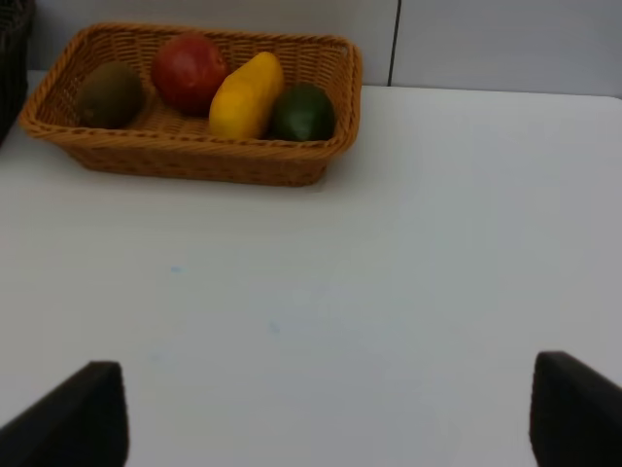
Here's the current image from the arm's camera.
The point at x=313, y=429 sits 396 millimetres from the camera.
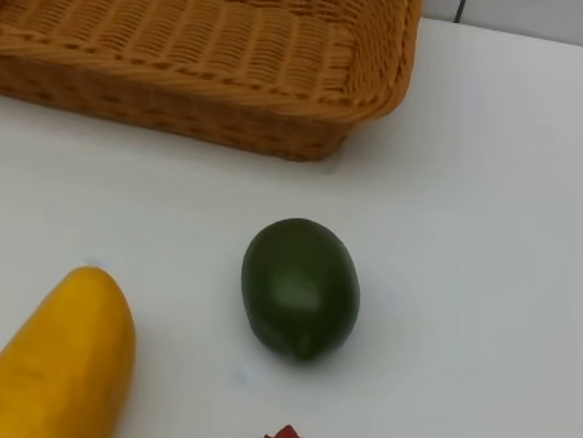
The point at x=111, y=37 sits 610 millimetres from the camera.
